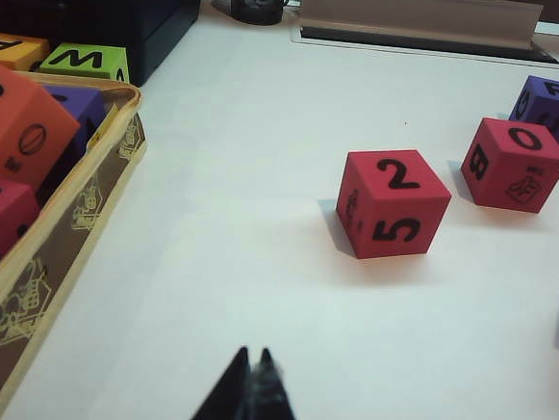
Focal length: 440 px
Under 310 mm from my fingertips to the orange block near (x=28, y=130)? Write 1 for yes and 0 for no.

1

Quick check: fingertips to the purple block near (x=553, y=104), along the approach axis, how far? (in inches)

12.8 in

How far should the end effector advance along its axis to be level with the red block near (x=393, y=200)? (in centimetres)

15.5 cm

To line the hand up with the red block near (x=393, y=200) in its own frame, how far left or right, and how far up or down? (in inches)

2.6 in to the right, 2.0 in down

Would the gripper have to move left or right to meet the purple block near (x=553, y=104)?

Right

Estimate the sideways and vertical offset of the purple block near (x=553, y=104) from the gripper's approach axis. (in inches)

9.5 in to the right, 1.8 in down

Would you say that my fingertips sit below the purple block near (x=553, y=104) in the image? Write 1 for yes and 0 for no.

1

